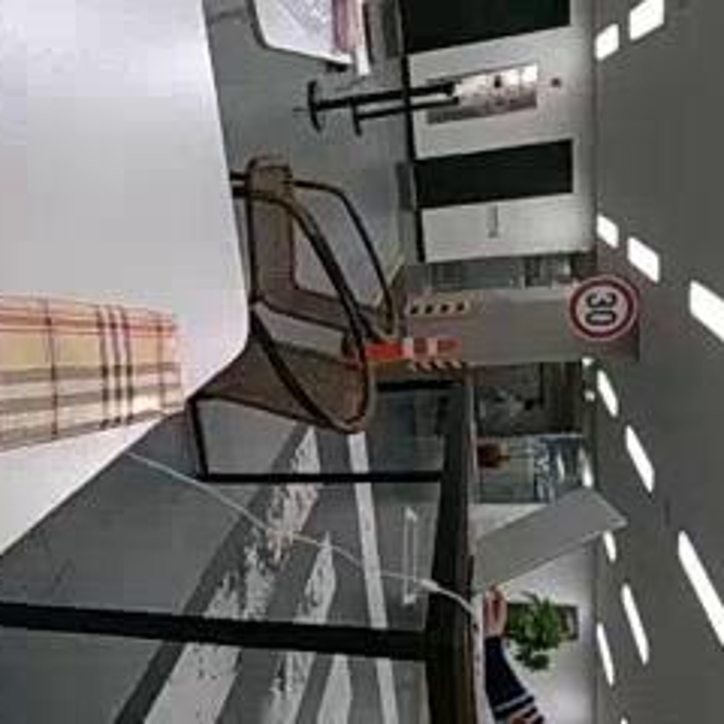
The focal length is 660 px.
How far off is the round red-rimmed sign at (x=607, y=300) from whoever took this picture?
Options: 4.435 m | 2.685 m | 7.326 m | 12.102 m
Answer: 4.435 m
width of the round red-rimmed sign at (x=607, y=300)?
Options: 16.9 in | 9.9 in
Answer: 16.9 in
